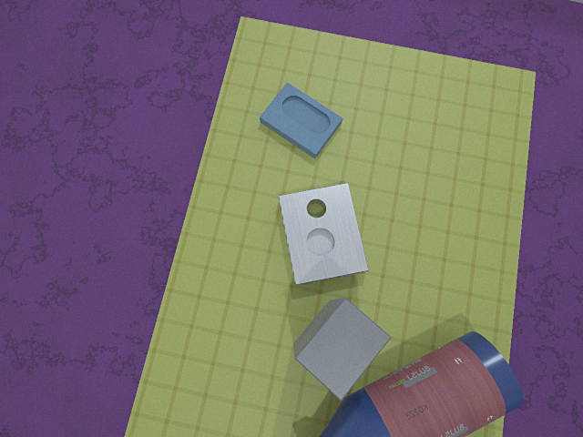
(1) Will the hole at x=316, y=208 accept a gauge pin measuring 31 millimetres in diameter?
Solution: no
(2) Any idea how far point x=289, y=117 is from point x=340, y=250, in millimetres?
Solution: 134 millimetres
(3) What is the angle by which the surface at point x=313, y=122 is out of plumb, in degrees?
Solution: 90 degrees
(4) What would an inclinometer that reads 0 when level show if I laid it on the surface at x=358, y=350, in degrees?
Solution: 0 degrees
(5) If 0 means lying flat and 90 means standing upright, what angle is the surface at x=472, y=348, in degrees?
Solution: 54 degrees
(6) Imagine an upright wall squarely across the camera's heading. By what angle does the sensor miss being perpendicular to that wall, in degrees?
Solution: 13 degrees
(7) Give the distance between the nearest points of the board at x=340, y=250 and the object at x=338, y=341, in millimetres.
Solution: 18 millimetres
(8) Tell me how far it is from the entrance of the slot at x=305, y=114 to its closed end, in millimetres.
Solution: 4 millimetres
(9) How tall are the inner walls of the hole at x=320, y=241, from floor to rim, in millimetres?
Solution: 8 millimetres
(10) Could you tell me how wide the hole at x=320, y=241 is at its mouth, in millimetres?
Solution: 24 millimetres
